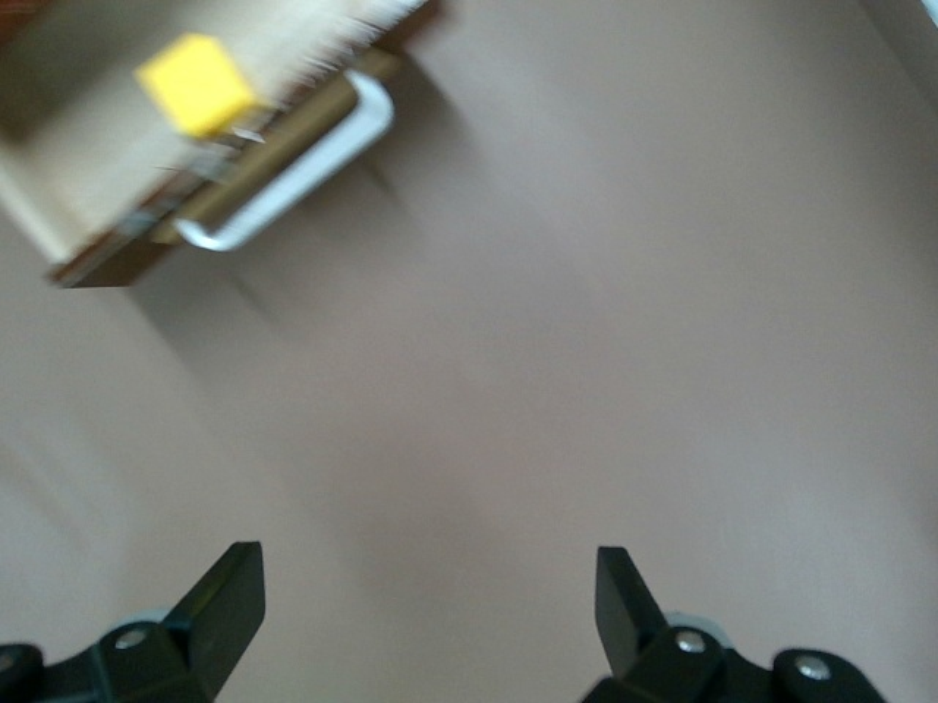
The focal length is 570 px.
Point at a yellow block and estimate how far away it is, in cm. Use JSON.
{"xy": [194, 81], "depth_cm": 36.4}
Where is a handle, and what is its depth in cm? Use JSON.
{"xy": [370, 120], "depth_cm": 37.8}
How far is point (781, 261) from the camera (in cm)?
53.6
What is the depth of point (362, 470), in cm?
56.5
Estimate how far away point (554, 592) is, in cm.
57.2
